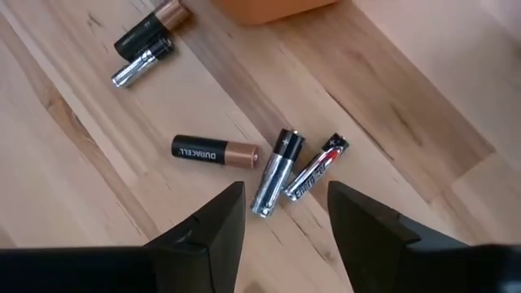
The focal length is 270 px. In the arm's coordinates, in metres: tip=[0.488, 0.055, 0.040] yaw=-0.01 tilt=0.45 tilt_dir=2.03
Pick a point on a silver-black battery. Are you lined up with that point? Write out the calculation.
Silver-black battery: at (290, 141)
Where the gripper would land: (298, 184)
Error right in the image ~ -0.004 m
Error up in the image ~ 0.023 m
Image right, in the arm's axes = (cos(yaw), sin(yaw)) = (cos(-0.01), sin(-0.01)) = (1.000, -0.010)
Image up, in the arm's axes = (-sin(yaw), cos(yaw)) = (0.010, 1.000)
Move = error right * image right + error up * image up = -0.004 * (1.000, -0.010) + 0.023 * (0.010, 1.000) = (-0.004, 0.023) m
New position = tip + move = (0.488, 0.055) + (-0.004, 0.023) = (0.484, 0.078) m
Length of the move = sqrt((-0.004)**2 + 0.023**2) = 0.023 m
Lined up (within 0.02 m)? 0.023 >= 0.02, so no
